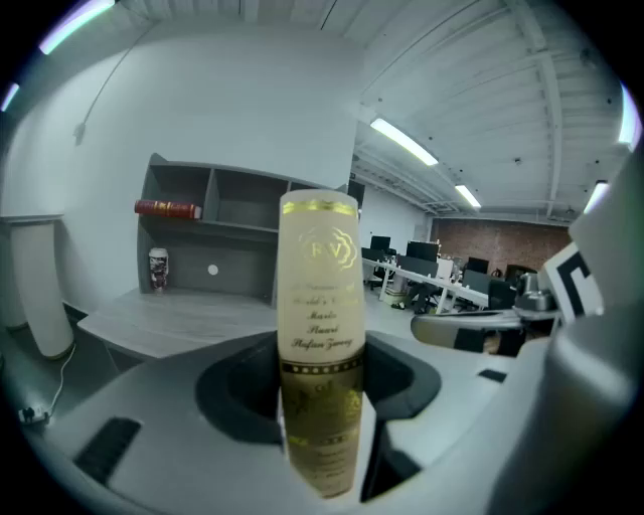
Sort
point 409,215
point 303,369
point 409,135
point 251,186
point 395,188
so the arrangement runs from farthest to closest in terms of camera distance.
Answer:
point 409,215 > point 395,188 > point 409,135 > point 251,186 > point 303,369

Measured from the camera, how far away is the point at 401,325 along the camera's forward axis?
2008 millimetres

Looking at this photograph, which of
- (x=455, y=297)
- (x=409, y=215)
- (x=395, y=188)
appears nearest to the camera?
(x=455, y=297)

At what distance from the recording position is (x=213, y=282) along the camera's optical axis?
0.626 m

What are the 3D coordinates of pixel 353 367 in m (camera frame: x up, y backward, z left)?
(-0.061, -0.071, -0.017)

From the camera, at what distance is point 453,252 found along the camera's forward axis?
3.702 metres

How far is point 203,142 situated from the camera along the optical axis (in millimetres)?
484

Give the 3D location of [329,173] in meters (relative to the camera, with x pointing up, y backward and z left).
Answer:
(0.430, -0.728, -0.039)

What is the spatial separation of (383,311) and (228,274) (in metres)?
2.490

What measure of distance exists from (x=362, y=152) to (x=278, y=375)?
295.0 centimetres

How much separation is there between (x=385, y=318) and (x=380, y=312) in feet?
0.596

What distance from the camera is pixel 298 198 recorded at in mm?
88

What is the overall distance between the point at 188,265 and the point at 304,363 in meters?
0.793

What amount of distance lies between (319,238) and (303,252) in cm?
1.2

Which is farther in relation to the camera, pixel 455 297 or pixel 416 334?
pixel 455 297

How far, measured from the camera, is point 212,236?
0.596 m

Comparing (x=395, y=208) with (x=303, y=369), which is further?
(x=395, y=208)

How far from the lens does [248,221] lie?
637 mm

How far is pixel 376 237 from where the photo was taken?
10.214 feet

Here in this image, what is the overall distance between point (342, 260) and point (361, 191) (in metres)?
3.729

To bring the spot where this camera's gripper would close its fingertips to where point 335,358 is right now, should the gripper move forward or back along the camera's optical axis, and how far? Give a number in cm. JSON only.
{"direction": "back", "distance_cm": 4.2}

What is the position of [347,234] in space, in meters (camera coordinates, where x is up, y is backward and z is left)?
(0.013, -0.087, -0.015)

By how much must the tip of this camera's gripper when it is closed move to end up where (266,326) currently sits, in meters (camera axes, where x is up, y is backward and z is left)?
(-0.189, -0.369, 0.200)

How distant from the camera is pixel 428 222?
418.5 centimetres

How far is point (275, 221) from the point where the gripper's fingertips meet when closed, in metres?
0.647

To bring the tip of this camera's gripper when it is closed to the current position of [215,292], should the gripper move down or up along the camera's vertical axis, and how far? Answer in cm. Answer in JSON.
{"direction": "down", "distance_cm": 11.9}

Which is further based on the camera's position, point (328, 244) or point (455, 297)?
point (455, 297)
